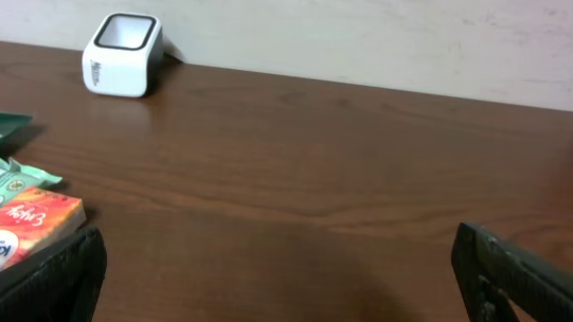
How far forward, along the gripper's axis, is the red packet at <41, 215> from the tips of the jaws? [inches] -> Approximately 5.3 in.
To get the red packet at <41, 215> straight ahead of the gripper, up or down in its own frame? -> Down.
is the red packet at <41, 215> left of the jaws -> Yes.
